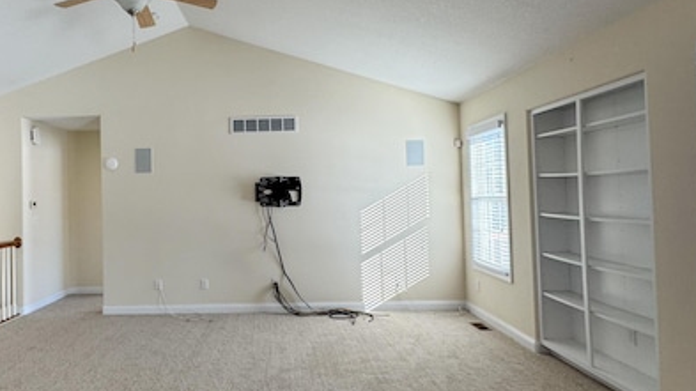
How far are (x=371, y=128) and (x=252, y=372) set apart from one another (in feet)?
9.95

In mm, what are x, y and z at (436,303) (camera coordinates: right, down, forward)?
(937, 1245, 5188)

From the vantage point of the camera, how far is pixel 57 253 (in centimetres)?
507

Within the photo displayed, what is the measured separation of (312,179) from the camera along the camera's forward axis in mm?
4899

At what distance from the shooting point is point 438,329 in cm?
445

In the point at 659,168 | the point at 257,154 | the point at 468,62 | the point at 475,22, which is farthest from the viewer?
the point at 257,154

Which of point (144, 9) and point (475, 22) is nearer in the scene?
point (144, 9)

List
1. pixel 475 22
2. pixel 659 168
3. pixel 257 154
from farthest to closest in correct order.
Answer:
pixel 257 154
pixel 475 22
pixel 659 168

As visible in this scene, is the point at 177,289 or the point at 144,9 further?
the point at 177,289

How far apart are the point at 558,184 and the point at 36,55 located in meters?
5.18

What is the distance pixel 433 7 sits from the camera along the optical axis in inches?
124

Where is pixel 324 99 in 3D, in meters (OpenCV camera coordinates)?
(-0.33, -1.14, 4.94)

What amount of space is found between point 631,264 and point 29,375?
14.7 ft

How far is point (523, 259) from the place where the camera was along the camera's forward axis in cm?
409

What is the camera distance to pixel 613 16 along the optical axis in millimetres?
2926

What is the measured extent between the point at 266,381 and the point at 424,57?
313 cm

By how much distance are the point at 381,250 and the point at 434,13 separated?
2.71 m

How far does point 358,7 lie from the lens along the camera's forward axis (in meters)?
3.34

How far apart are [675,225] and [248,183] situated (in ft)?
11.8

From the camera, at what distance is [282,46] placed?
4.60 metres

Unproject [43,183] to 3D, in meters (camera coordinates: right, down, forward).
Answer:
(-3.97, -0.16, 4.72)

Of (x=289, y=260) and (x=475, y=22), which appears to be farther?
(x=289, y=260)

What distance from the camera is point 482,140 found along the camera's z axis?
15.8 feet
